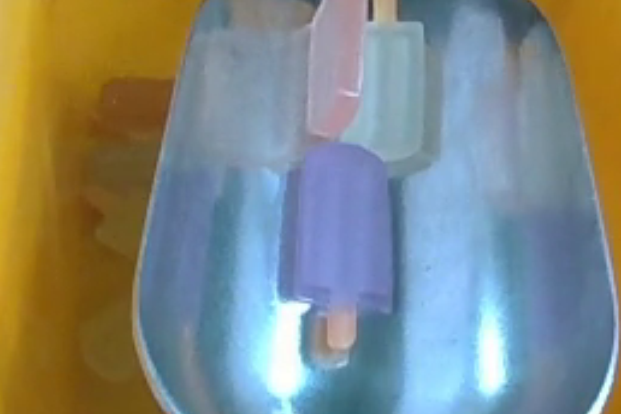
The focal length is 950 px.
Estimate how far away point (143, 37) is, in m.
0.222
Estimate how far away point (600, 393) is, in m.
0.105
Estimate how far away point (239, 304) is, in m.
0.117
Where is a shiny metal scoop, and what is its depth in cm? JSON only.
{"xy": [470, 383], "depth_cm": 11.5}
